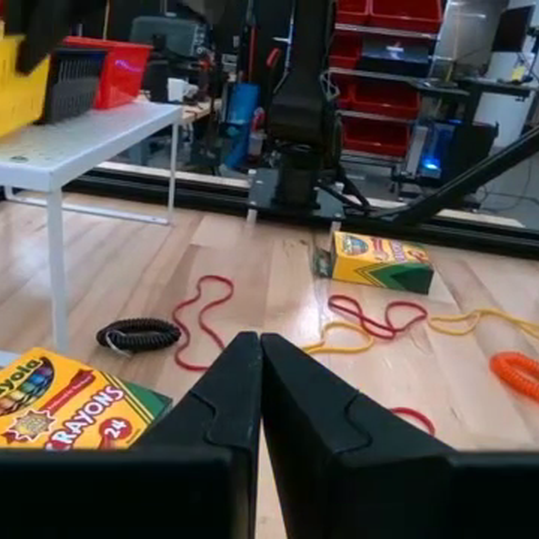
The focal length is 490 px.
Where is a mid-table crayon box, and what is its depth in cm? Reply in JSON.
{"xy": [51, 404], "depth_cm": 25.2}
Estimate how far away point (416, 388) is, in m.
0.34
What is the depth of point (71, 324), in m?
0.37
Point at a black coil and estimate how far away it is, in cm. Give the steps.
Location: (138, 334)
Opposite edges: (96, 336), (180, 336)
Apparent size = 180 - 96 = 84 px
Physical size ~ 6.0 cm
Depth = focal length * physical size / apparent size = 490 * 6.0 / 84 = 35.0 cm
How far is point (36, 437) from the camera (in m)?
0.23
